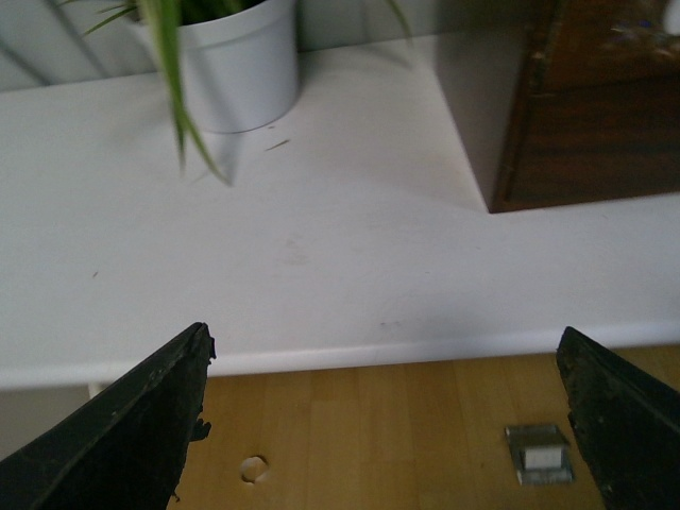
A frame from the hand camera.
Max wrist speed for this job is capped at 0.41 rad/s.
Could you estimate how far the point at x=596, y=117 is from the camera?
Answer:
about 288 mm
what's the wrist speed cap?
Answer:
The wrist speed is capped at 0.41 rad/s.
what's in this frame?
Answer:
Two dark gripper fingers in front of a white surface holding a potted plant and a dark brown wooden object, with a wood-look floor below that has a couple of small items on it.
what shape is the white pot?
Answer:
It's round, like a cylinder.
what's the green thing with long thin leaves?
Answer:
a potted plant
